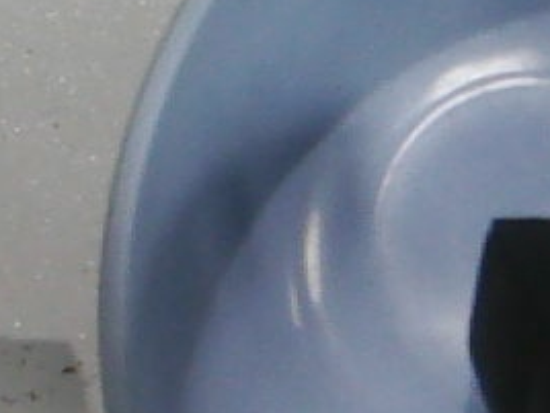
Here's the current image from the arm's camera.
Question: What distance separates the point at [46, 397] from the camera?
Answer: 17.1 cm

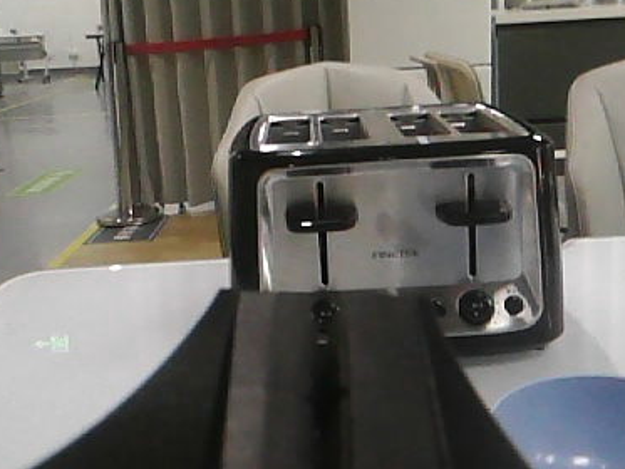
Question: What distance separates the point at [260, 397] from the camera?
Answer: 9.3 cm

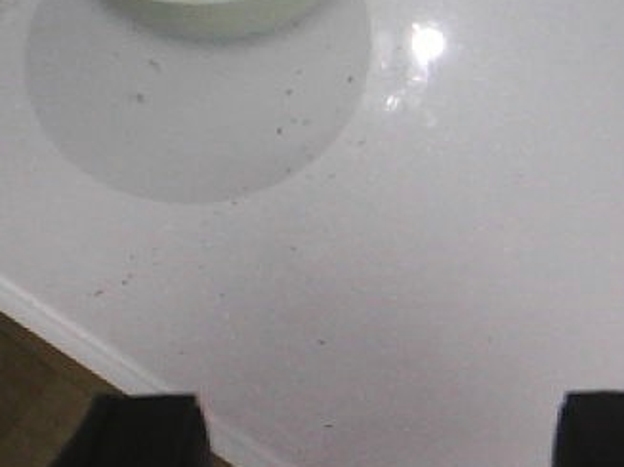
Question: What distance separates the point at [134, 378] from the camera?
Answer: 32.7 cm

